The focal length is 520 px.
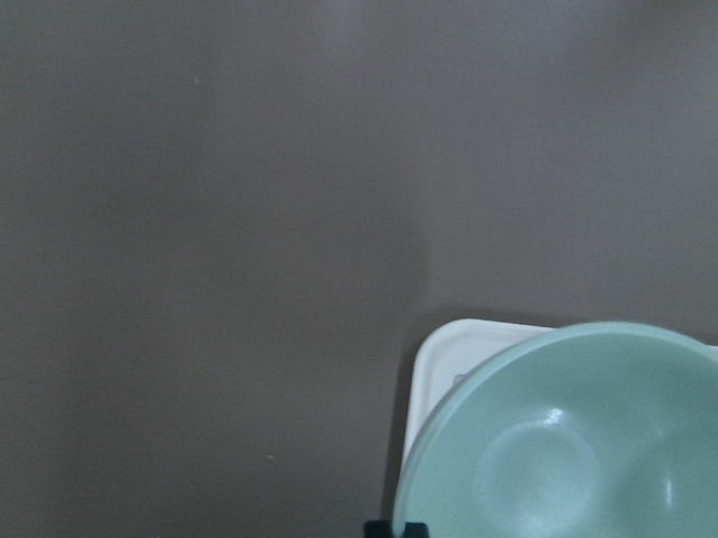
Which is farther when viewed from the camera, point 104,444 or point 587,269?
point 587,269

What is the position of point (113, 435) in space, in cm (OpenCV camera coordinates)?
(-14.6, 9.7, 30.9)

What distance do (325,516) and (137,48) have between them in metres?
0.31

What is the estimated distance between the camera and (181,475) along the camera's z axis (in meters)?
0.31

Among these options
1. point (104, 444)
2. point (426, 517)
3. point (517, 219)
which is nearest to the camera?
point (426, 517)

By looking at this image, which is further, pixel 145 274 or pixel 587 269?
pixel 587 269

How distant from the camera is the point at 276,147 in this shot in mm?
333

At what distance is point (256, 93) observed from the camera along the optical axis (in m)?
0.33

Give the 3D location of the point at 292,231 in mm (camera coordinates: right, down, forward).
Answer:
(-43, -26, 330)

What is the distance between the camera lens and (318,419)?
1.060ft

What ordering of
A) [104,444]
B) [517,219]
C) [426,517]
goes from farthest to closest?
[517,219]
[104,444]
[426,517]

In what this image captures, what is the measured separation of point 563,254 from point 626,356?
7.08 inches

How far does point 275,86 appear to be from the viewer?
336mm

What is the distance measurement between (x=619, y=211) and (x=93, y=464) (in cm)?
37.3

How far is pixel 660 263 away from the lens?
1.176 ft

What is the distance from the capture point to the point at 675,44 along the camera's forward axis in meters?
0.37

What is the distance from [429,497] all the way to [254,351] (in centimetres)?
16.9

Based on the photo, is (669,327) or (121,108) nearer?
(121,108)

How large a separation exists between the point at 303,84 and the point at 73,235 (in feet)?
0.56

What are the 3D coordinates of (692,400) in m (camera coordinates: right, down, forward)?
(0.117, 0.045, 0.183)

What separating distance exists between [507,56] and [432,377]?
0.732 ft

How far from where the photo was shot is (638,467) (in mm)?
194

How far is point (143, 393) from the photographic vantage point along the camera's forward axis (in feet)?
1.03
